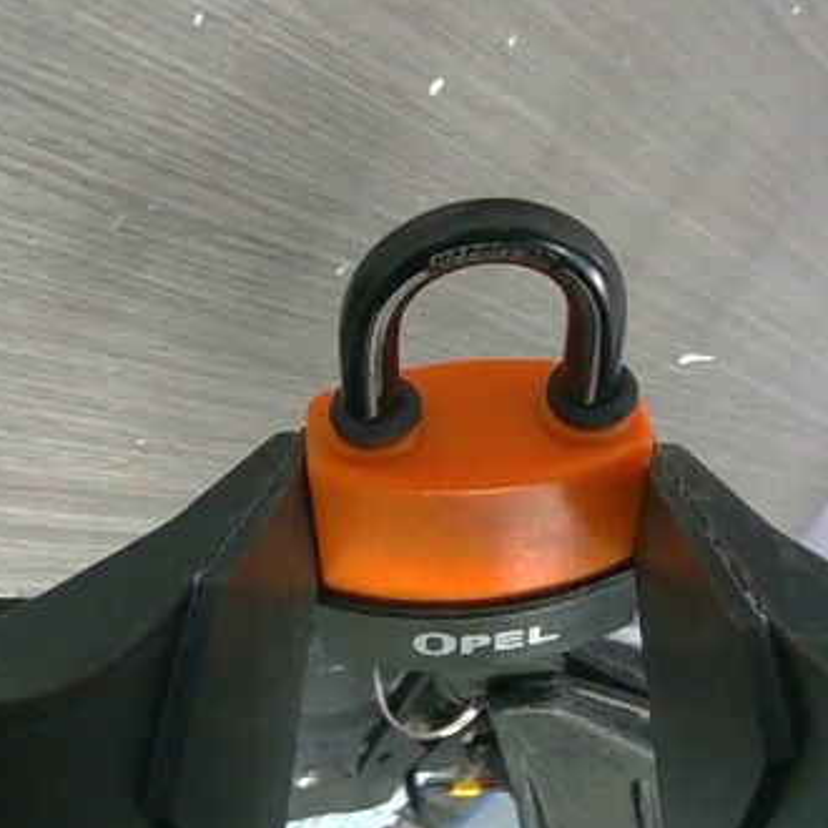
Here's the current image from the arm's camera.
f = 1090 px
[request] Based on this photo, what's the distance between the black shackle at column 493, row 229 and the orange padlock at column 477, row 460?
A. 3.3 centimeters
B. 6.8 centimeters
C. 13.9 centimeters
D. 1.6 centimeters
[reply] A
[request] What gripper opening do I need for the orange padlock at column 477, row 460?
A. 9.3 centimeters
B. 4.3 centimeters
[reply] B
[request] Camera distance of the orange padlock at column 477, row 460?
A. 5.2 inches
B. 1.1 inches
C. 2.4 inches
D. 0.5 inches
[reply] A
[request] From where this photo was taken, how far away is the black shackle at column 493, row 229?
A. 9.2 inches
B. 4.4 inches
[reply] B
